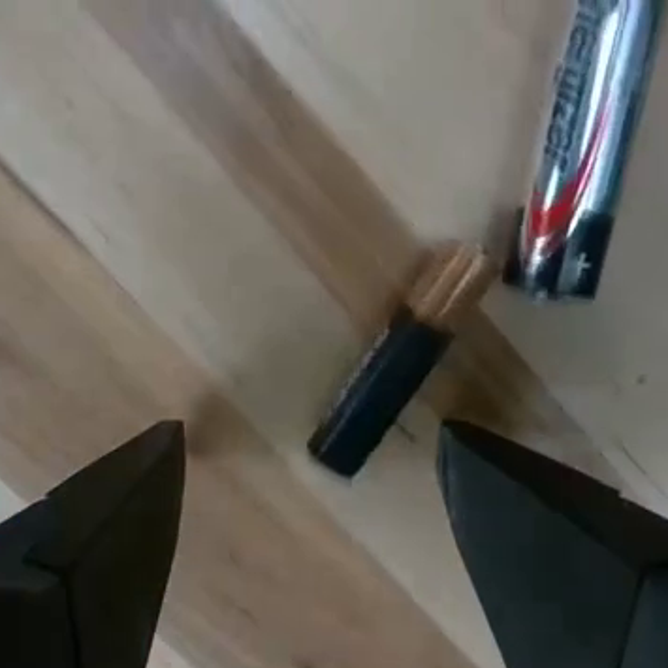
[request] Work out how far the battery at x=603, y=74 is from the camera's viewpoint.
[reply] That's 3.5 inches.
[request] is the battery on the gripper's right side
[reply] Yes
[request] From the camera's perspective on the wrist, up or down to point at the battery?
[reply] Go up to aim at the battery.
